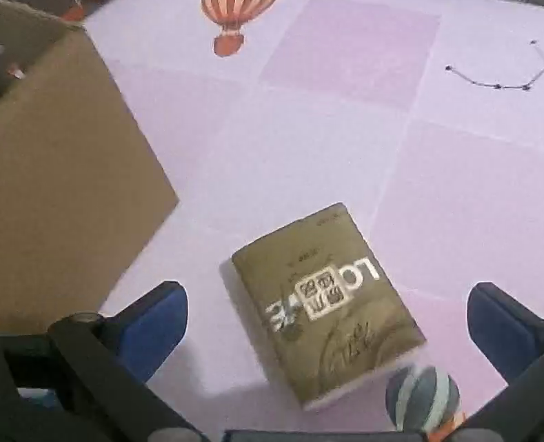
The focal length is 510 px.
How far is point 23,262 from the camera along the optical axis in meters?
0.214

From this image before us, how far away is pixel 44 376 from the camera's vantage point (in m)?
0.082

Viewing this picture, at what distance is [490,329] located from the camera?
0.110 metres

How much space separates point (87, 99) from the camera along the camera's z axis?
8.32 inches

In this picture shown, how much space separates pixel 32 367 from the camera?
82 mm

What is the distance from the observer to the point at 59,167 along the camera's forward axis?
0.214 meters

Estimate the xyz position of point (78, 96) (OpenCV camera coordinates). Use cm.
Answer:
(-8.5, -5.2, 20.7)

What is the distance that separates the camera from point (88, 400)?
0.073 m

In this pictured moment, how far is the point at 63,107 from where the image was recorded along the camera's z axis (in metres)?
0.203

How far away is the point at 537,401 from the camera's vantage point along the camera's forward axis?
65mm
